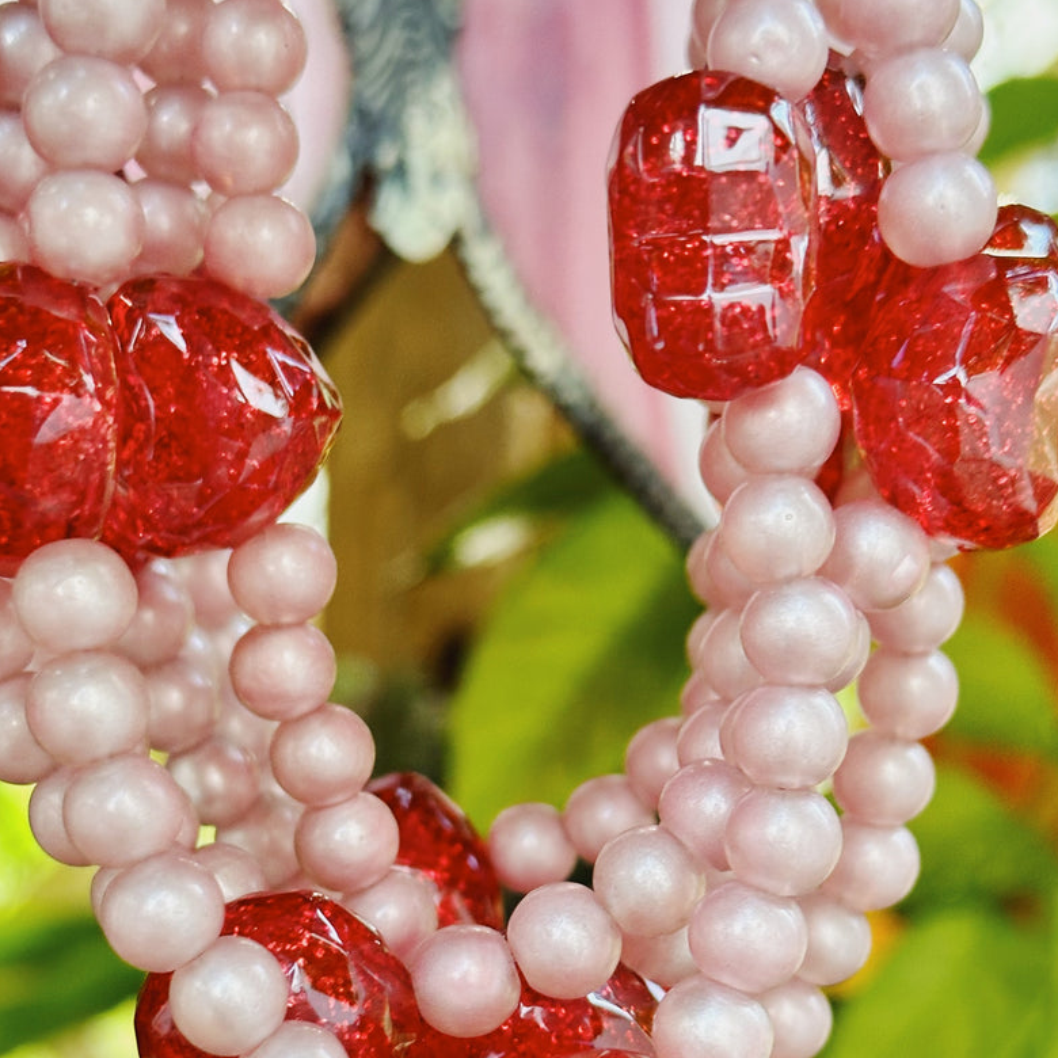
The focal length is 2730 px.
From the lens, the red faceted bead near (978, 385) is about 7 inches away.
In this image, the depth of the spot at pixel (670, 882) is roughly 7 inches.
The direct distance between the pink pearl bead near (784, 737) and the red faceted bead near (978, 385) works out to 1 inch.
